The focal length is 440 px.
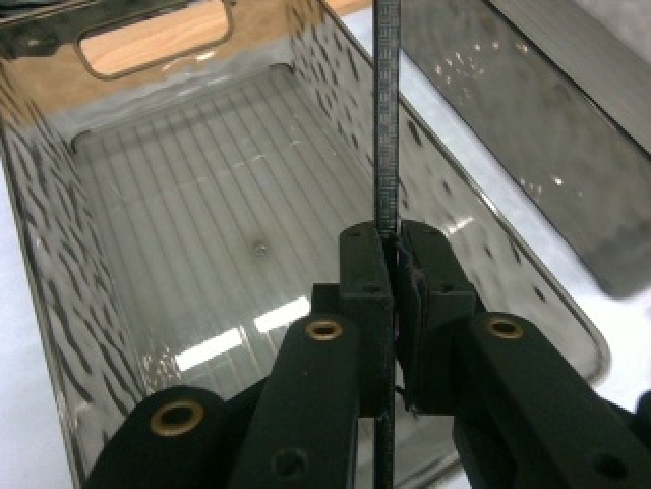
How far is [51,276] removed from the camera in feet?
0.54

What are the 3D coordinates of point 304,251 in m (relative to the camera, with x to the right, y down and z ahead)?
(-0.011, 0.004, 0.236)

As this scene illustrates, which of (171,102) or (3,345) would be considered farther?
(171,102)

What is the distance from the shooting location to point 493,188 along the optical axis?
9.97 inches

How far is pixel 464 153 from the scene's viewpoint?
0.873 feet

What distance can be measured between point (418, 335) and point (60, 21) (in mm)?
244

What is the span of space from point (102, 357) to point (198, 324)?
2.02 inches

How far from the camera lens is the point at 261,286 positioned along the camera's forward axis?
0.746 ft

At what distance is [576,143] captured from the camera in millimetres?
197

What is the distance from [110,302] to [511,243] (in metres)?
0.18

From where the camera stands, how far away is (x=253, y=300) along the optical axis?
22.4 cm

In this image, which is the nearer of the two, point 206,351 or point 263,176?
point 206,351

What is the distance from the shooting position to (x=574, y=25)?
0.32 m

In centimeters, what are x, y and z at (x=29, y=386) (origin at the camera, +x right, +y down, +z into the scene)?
(-13.8, 6.6, 21.1)

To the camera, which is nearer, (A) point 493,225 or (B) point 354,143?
(A) point 493,225

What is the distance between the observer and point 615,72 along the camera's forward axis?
0.29 meters

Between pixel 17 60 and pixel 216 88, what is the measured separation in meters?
0.11
